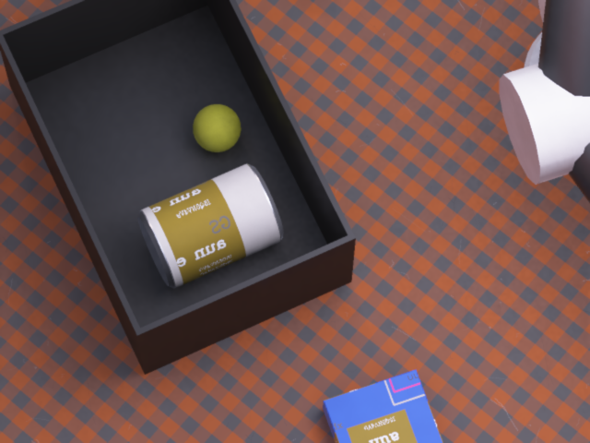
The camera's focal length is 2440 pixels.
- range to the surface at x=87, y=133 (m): 2.2
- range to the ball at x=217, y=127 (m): 2.2
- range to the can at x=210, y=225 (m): 2.1
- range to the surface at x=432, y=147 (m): 2.2
